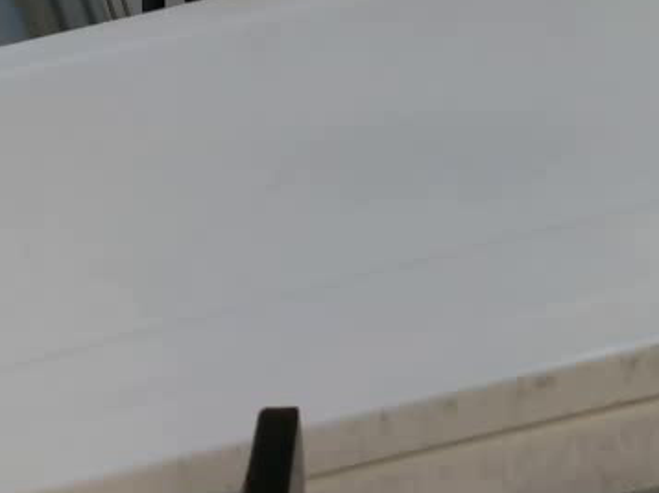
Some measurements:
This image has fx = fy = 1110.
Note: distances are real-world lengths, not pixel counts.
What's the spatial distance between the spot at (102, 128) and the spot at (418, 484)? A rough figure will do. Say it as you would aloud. twenty-one centimetres
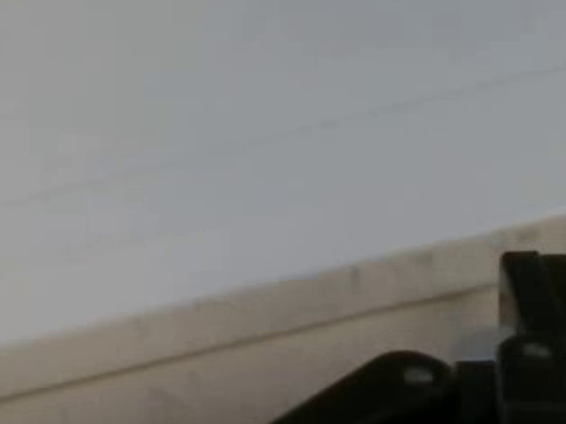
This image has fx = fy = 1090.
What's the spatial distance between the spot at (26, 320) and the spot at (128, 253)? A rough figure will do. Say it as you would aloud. three centimetres
